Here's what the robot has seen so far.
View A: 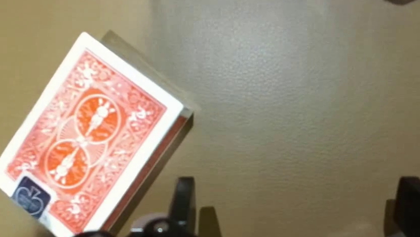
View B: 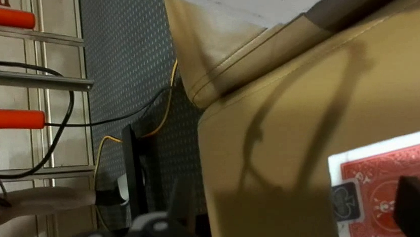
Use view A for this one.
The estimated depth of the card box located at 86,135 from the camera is 19 cm.
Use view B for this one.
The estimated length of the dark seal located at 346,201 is 2 cm.
